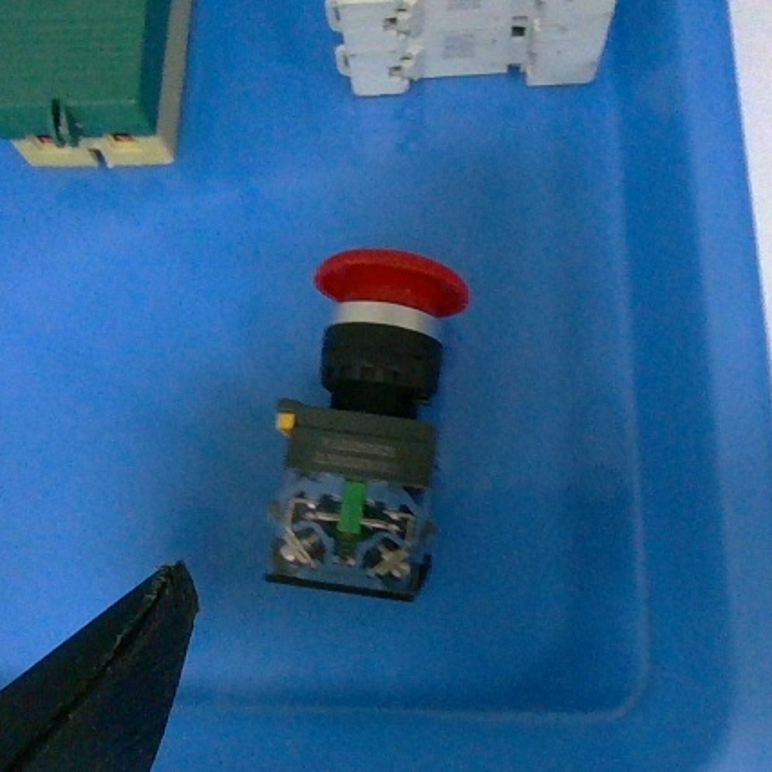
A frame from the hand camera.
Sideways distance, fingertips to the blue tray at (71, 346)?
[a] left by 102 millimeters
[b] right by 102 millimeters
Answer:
a
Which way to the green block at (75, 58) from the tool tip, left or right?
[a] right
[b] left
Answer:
b
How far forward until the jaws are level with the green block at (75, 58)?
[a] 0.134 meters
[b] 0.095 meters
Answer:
a
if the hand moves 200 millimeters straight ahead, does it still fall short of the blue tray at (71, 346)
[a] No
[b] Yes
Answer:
a
